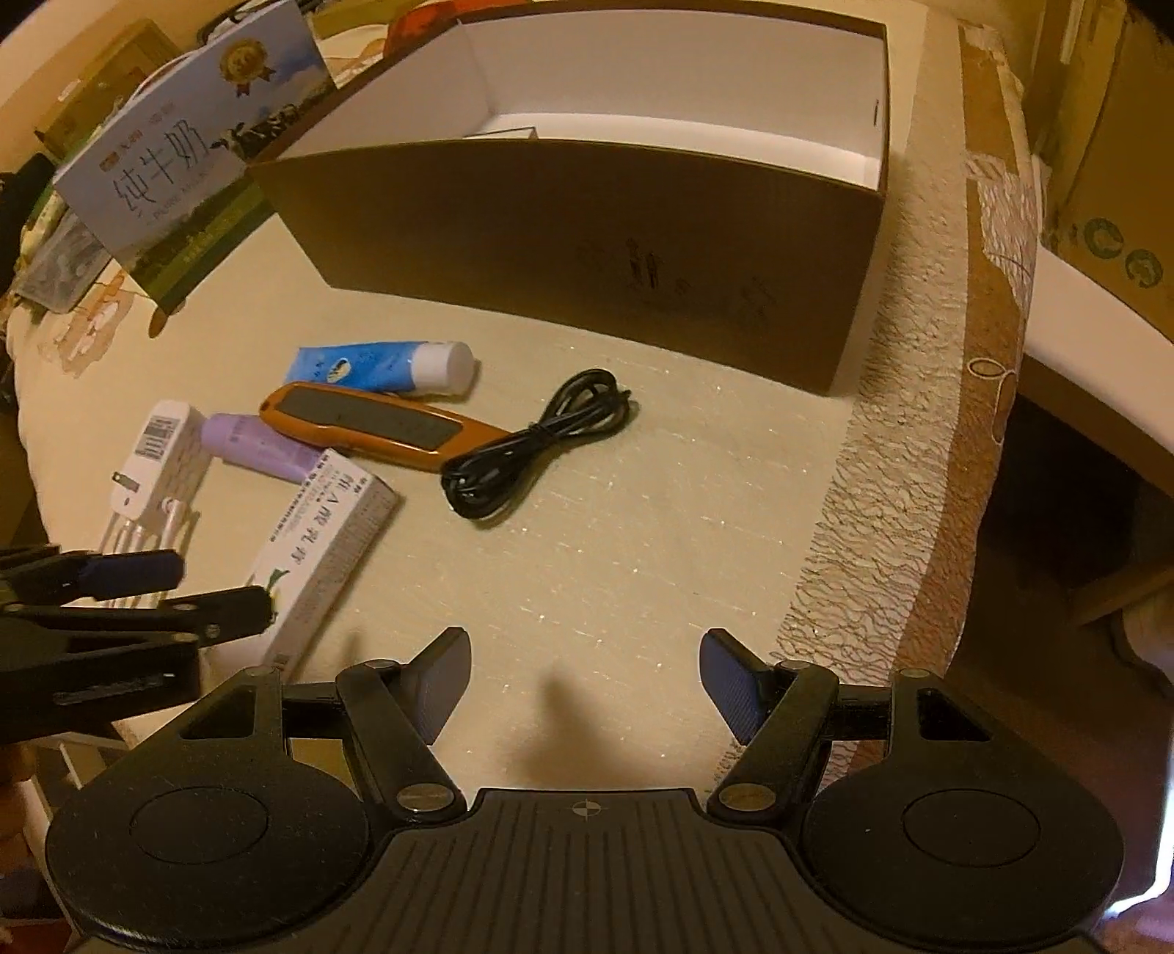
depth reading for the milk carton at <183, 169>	13 inches
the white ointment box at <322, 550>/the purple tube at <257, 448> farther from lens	the purple tube
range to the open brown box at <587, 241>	9 inches
